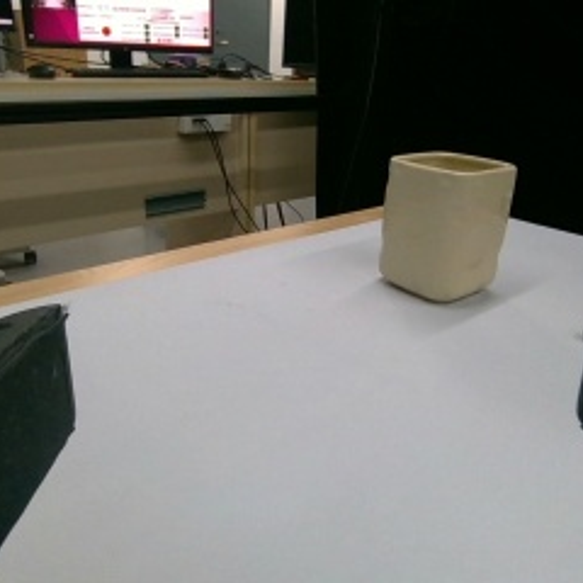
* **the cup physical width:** 9.8 cm
